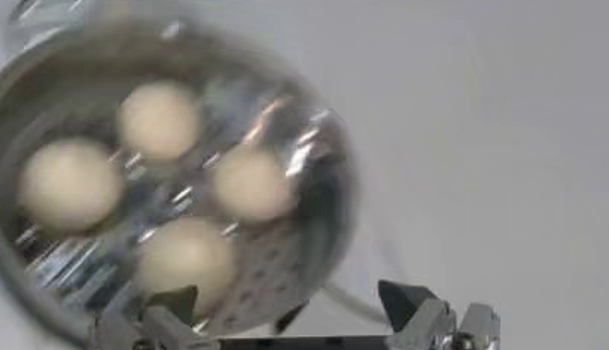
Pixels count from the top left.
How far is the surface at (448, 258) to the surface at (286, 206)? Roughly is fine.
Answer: 26 centimeters
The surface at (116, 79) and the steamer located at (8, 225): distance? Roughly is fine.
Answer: 17 centimeters
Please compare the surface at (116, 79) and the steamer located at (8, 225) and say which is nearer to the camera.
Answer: the steamer located at (8, 225)
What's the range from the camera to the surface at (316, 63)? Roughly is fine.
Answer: 73 centimeters
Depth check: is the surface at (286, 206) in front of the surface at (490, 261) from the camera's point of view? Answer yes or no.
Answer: yes
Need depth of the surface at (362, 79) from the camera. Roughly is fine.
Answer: 71 centimeters
